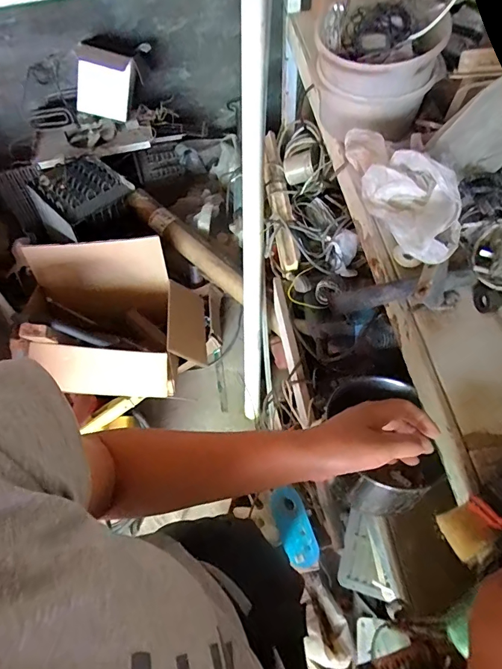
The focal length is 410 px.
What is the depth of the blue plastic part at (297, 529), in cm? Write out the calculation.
Endpoints: (280, 488), (309, 572)
Physical size: about 21.2 cm
Apparent size = sqrt((309 - 280)^2 + (572 - 488)^2) = 89 px
Depth = focal length * physical size / apparent size = 410 * 21.2 / 89 = 97.7 cm
